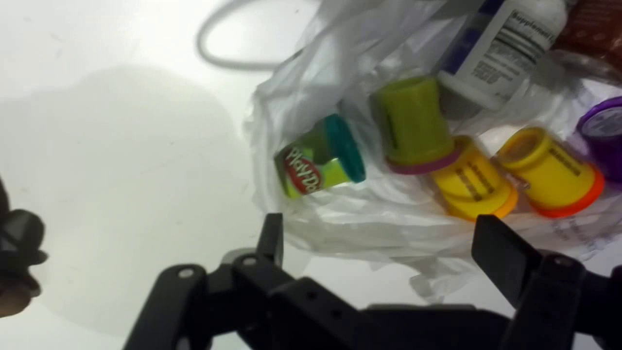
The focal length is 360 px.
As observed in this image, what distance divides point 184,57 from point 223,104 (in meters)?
0.039

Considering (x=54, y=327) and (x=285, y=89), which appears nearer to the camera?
(x=285, y=89)

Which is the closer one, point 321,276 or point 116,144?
point 116,144

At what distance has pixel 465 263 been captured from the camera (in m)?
0.262

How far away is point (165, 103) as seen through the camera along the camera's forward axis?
254mm

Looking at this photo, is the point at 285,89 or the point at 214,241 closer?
the point at 285,89

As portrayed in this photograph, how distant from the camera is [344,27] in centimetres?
22.2

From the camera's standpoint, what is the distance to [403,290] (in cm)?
36.5

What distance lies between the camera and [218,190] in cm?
29.1

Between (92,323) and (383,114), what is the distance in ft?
1.151

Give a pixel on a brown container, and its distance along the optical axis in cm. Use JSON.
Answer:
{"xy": [599, 33], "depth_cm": 20.5}

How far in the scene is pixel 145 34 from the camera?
231 mm

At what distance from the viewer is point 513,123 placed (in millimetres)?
263

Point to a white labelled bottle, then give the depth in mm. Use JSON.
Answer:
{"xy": [510, 54], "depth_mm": 208}

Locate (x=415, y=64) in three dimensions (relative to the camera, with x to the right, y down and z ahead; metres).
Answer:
(0.070, -0.076, 0.241)

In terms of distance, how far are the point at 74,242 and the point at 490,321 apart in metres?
0.333

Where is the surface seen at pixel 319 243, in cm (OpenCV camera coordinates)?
(0.5, 4.9, 26.1)

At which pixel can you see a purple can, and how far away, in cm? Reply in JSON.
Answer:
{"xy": [604, 131], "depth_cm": 25.7}

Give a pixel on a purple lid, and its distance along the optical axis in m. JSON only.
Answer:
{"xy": [424, 166], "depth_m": 0.227}

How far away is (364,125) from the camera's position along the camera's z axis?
0.252m

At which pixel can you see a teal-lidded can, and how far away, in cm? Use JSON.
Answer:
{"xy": [316, 163], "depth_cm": 23.0}

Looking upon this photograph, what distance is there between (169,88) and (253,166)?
0.271 ft
